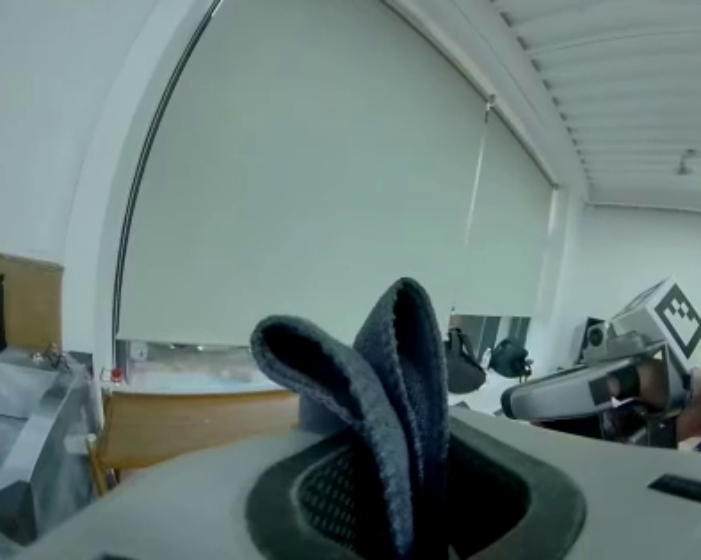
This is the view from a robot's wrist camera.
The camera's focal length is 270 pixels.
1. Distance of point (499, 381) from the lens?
approx. 2.02 m
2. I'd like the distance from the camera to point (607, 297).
approx. 2.59 m
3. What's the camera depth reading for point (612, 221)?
approx. 2.66 m
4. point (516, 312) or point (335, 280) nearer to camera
point (335, 280)
